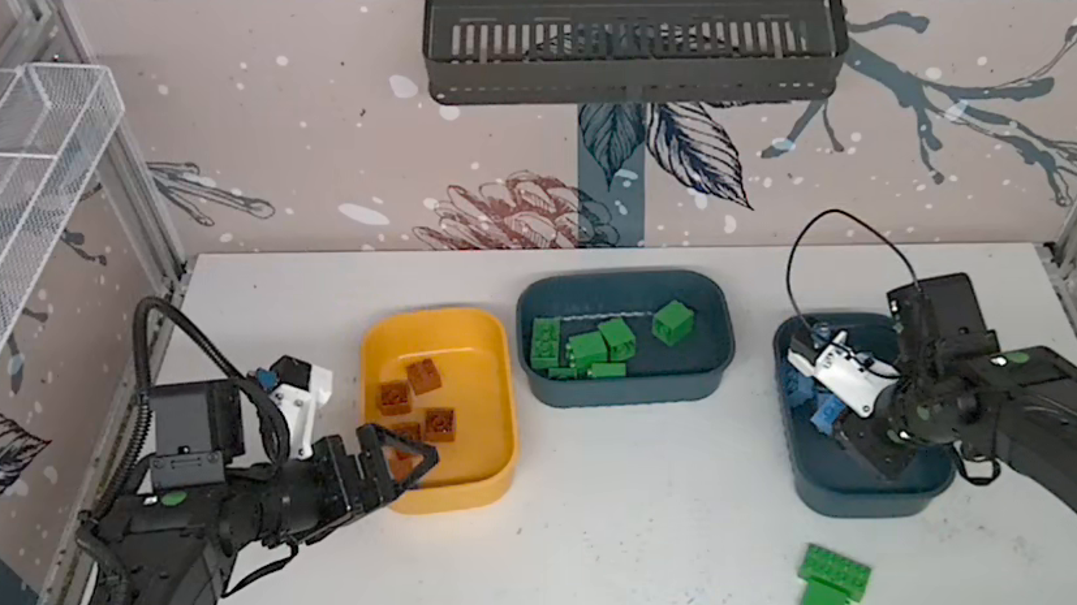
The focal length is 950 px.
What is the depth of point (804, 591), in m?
0.939
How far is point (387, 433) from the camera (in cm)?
76.9
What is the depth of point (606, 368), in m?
1.103
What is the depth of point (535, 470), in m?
1.038
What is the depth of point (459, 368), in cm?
111.8
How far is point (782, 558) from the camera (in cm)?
96.9
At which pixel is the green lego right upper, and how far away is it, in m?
(832, 569), 0.942 m
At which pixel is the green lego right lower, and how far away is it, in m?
(822, 603), 0.926 m
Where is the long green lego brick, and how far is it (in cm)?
(546, 331), 114.4 cm
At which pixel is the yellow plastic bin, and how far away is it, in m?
(444, 376), 1.116 m
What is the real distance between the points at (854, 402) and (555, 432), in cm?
37.7
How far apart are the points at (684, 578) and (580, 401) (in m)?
0.243
